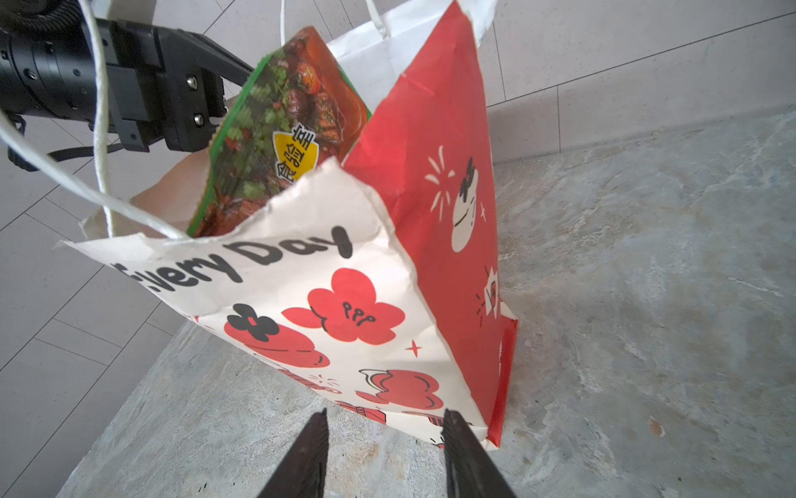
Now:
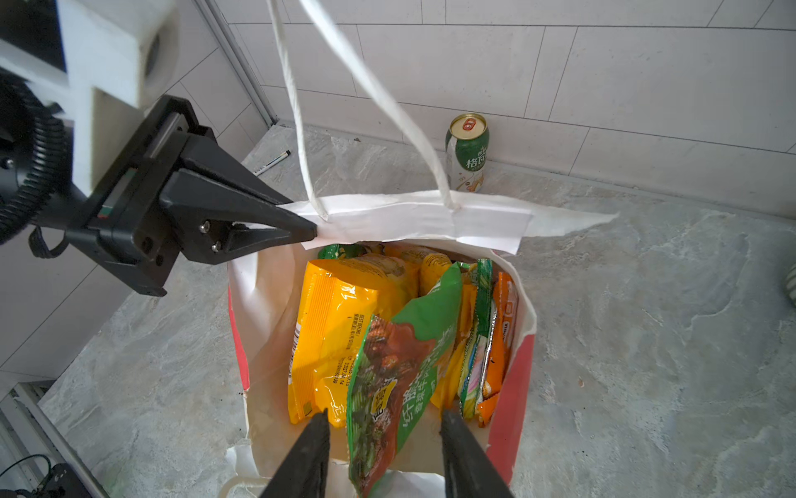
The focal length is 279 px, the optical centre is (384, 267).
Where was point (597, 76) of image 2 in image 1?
[534, 25]
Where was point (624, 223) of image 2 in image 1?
[651, 173]
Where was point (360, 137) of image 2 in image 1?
hidden
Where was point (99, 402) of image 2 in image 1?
out of view
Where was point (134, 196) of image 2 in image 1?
moved
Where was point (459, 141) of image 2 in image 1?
hidden
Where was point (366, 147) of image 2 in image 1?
hidden
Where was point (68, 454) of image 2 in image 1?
out of view
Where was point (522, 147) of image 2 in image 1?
[491, 142]
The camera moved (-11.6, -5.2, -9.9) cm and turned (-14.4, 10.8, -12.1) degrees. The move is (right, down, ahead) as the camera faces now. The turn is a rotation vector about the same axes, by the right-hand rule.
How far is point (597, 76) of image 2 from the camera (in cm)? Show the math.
In image 1: (534, 25)
Lens distortion: small, but non-square pixels can throw off triangulation
Depth by eye ≈ 37.3 cm
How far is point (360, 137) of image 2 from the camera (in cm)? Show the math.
In image 1: hidden, so can't triangulate
Depth by eye ≈ 65.0 cm
